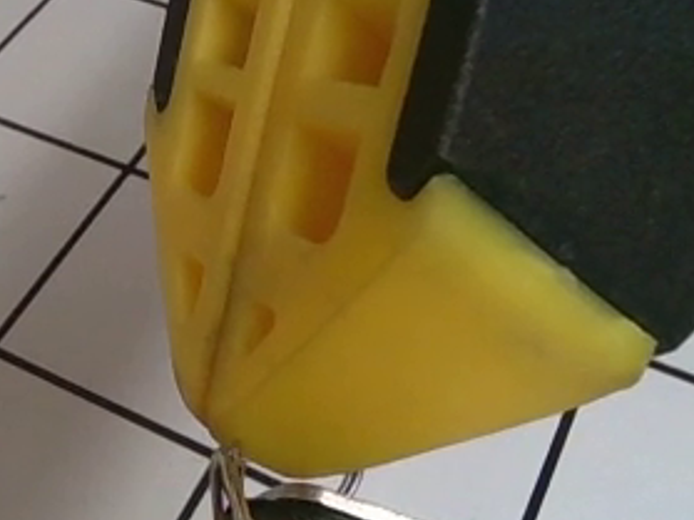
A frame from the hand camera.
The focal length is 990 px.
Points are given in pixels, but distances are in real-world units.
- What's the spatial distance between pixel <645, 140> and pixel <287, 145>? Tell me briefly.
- Roughly 3.0 centimetres.
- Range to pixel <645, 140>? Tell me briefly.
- About 8.3 centimetres.
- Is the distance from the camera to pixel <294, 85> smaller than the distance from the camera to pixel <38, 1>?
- yes
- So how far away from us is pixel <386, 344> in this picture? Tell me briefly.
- About 8.5 centimetres.
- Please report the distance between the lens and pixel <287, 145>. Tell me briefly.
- Looks like 8.9 centimetres.
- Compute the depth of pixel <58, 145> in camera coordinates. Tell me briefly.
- It's about 42.2 centimetres away.
